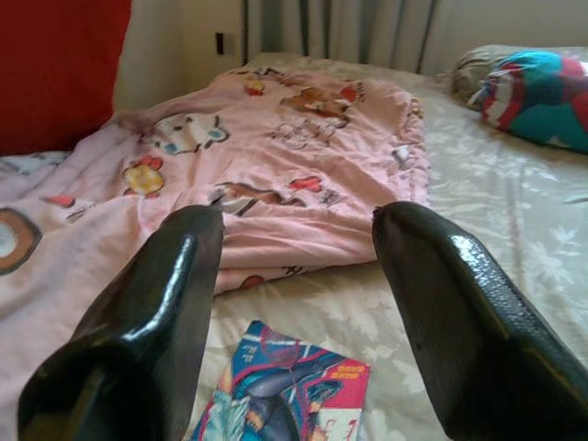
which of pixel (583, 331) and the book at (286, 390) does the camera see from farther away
pixel (583, 331)
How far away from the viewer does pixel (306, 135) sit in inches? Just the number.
32.4
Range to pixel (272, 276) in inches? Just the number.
19.3
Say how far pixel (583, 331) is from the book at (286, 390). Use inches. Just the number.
15.9
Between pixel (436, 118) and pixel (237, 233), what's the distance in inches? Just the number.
29.2
